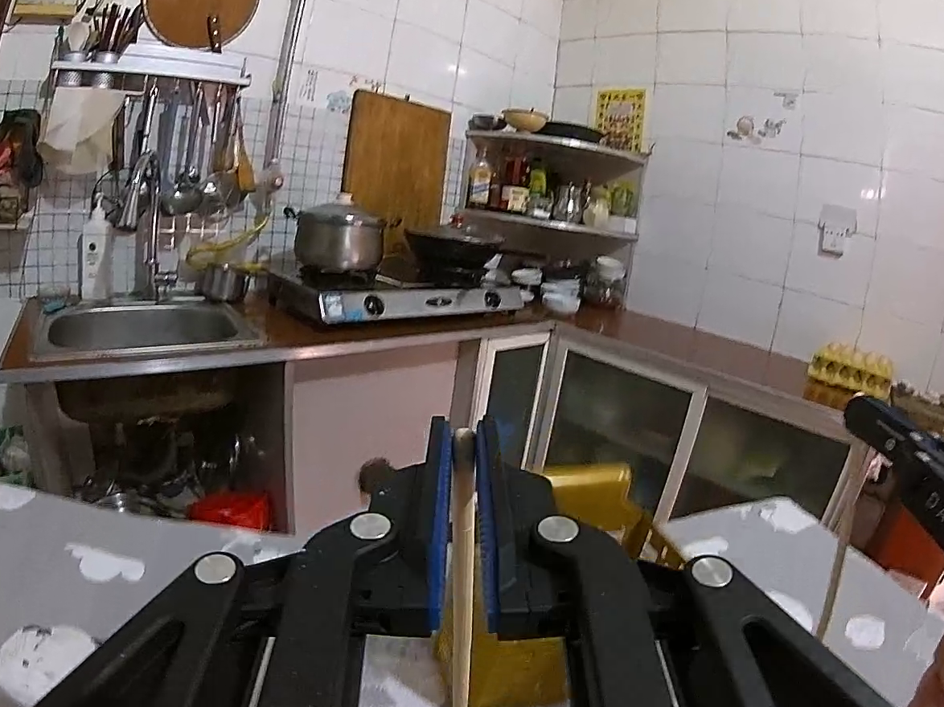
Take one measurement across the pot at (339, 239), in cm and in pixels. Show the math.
Physical size ≈ 25.8 cm
Edge pixels: (294, 248), (387, 224)
Size in the image = √((387 − 294)² + (248 − 224)²) = 96 px
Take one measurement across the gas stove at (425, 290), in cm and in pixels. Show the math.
Physical size ≈ 76.5 cm
Edge pixels: (267, 290), (519, 290)
Size in the image = 519 − 267 = 252 px
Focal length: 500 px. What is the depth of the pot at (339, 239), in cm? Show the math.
Depth = focal length × physical size / size in the image = 500 × 25.8 / 96 = 134.4 cm
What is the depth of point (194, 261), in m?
1.26
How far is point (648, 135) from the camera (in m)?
1.90
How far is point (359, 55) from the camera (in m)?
1.52
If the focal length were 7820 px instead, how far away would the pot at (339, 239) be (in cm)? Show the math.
Depth = focal length × physical size / size in the image = 7820 × 25.8 / 96 = 2101.6 cm
